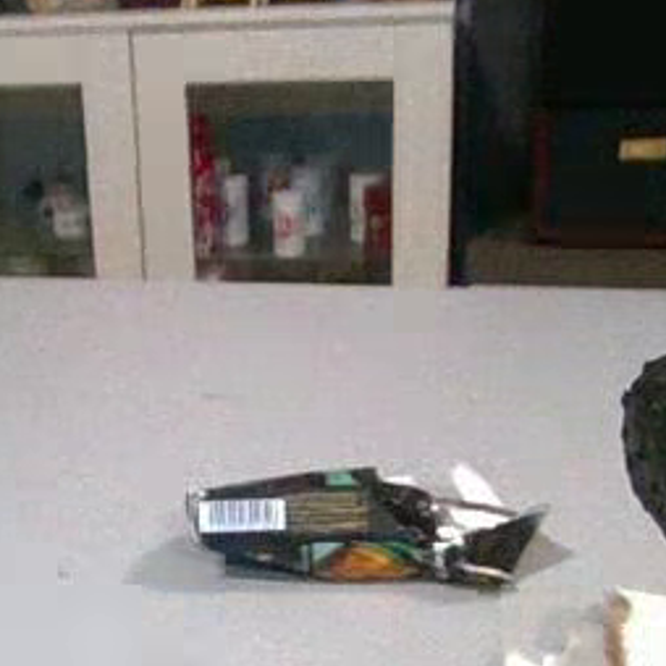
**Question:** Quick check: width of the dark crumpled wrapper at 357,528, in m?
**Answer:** 0.040 m

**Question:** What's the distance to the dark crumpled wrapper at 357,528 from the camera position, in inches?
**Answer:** 13.8 in

